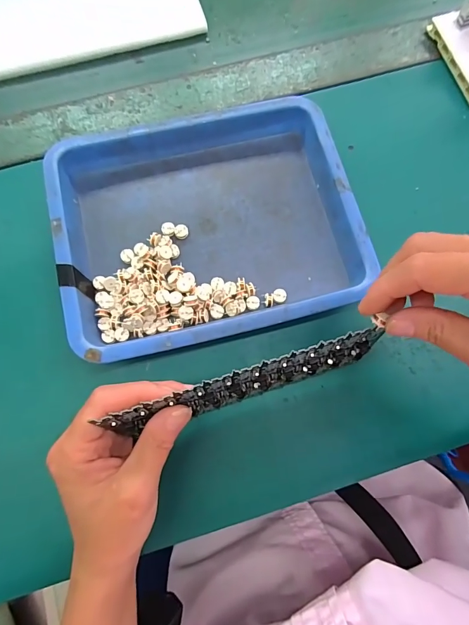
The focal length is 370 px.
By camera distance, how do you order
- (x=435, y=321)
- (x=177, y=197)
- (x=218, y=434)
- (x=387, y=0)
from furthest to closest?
1. (x=387, y=0)
2. (x=177, y=197)
3. (x=218, y=434)
4. (x=435, y=321)

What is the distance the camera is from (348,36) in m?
0.338

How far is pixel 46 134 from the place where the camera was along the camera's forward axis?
0.308m

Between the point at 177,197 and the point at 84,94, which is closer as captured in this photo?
the point at 177,197

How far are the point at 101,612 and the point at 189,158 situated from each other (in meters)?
0.309

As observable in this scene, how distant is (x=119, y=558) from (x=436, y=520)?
0.973 feet

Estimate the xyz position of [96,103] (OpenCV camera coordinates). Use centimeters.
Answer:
(-11.9, -18.1, 31.8)

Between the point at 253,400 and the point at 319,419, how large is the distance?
4.9cm

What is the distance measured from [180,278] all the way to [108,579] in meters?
0.180

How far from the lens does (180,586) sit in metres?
0.357

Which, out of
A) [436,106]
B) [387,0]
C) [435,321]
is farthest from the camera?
[387,0]

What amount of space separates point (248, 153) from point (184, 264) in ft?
0.376

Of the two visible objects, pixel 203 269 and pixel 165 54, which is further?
pixel 165 54

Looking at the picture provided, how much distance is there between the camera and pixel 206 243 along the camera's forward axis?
11.06 inches

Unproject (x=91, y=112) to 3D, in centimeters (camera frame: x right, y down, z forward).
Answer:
(-12.2, -17.1, 31.5)

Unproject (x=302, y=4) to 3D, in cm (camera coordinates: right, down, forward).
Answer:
(6.7, -30.2, 36.1)

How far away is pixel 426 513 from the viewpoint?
34.8cm

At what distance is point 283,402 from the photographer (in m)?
0.259

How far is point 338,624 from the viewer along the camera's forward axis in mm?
192

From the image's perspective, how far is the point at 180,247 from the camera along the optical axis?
0.915ft

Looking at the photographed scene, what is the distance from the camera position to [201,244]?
28.0cm

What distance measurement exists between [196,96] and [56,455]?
29.9 centimetres

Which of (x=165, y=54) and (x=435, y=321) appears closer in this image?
(x=435, y=321)
